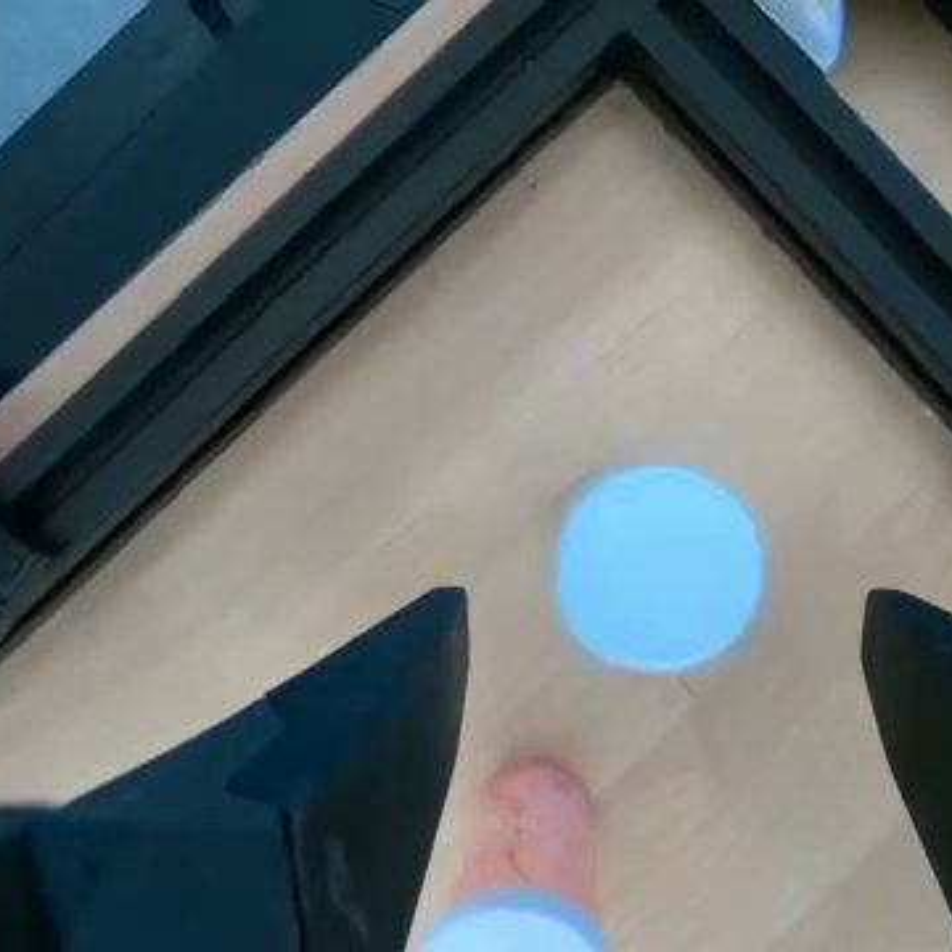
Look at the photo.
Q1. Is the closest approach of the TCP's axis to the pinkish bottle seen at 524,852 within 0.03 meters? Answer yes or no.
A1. No.

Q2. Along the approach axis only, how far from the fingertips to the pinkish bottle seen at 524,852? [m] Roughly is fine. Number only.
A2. 0.02

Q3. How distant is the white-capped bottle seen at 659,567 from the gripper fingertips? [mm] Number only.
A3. 9

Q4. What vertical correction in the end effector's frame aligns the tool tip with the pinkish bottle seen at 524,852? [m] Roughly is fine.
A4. 0.06 down

